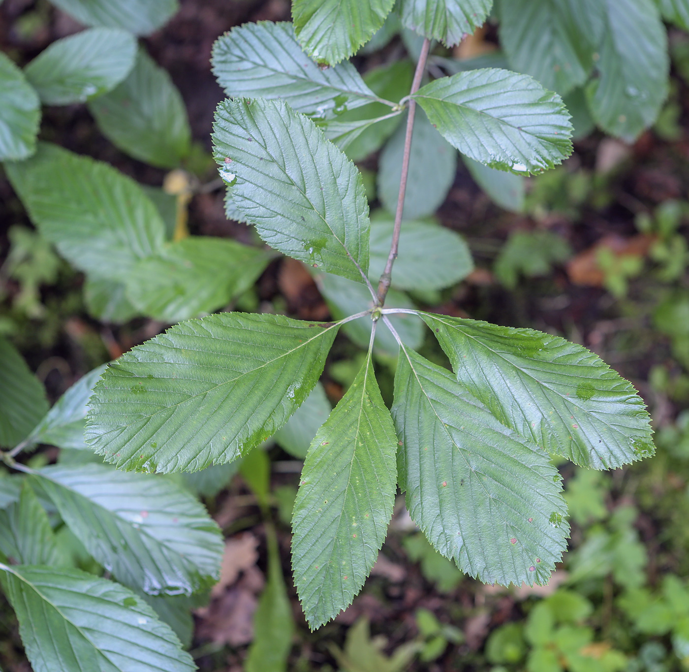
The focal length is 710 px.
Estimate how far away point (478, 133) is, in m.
0.218
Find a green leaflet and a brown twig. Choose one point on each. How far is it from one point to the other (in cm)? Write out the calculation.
Green leaflet: at (344, 500), depth ≈ 20.4 cm
Brown twig: at (404, 174), depth ≈ 22.4 cm
Gap in the image plane ≈ 10.0 cm
Depth gap = 22.4 - 20.4 = 2.0 cm
Distance = sqrt(gap in the image plane^2 + depth gap^2) = sqrt(10.0^2 + 2.0^2) = 10.2 cm
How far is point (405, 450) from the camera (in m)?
0.213
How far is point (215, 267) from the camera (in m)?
0.298
